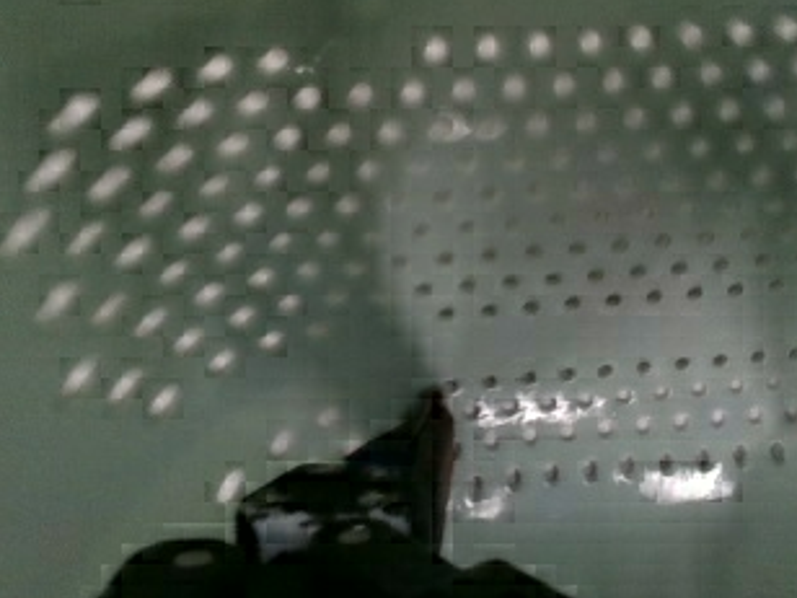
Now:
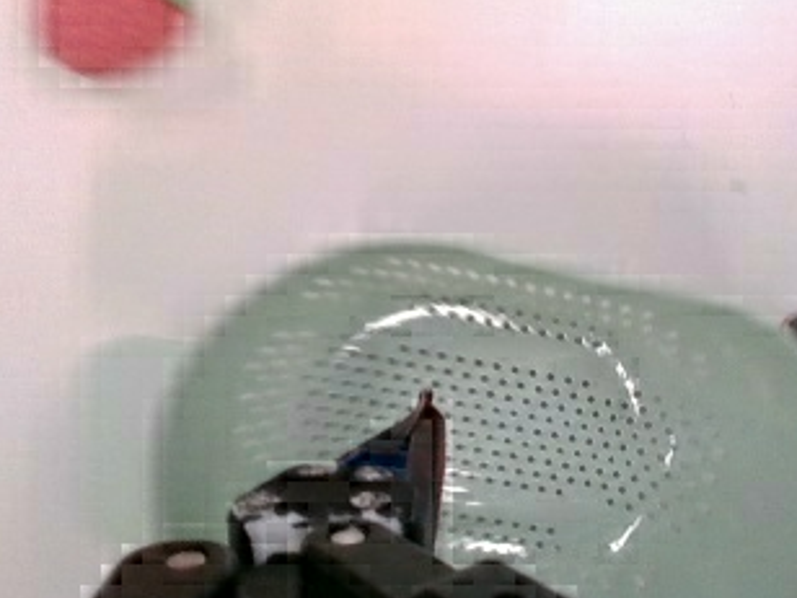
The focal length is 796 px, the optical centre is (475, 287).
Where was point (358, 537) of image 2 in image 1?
on the gripper
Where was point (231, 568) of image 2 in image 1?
on the gripper
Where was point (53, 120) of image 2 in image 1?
out of view
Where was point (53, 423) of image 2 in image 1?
out of view
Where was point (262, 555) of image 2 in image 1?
on the gripper
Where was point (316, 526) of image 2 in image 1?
on the gripper
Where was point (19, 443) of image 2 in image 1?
out of view
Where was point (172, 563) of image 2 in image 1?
on the gripper
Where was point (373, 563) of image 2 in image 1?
on the gripper
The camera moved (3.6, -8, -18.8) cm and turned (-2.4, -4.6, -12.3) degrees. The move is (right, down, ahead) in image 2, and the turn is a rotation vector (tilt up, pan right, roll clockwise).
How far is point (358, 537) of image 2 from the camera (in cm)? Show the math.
Match in image 1: it moves with the camera, so can't triangulate
Estimated depth ≈ 10.1 cm
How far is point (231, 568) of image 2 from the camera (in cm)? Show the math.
Match in image 1: it moves with the camera, so can't triangulate
Estimated depth ≈ 9.5 cm
